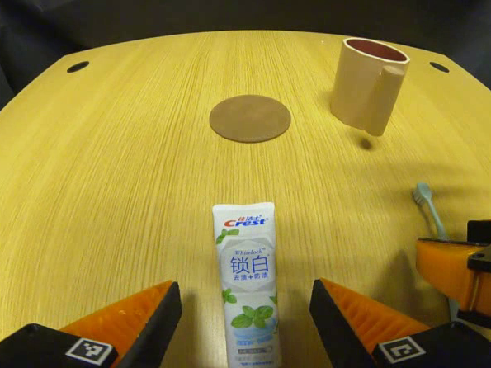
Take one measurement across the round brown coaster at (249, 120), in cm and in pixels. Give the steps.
Actual span ≈ 8.6 cm
Edge pixels: (210, 118), (290, 118)
Span in pixels = 290 - 210 = 80 px
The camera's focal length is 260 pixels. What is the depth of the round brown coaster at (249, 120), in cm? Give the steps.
Depth = focal length * actual span / span in pixels = 260 * 8.6 / 80 = 27.9 cm
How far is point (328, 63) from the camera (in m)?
0.37
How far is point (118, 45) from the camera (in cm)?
47.3
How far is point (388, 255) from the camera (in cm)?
17.1
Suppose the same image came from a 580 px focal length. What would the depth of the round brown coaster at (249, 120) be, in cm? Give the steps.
Depth = focal length * actual span / span in pixels = 580 * 8.6 / 80 = 62.4 cm
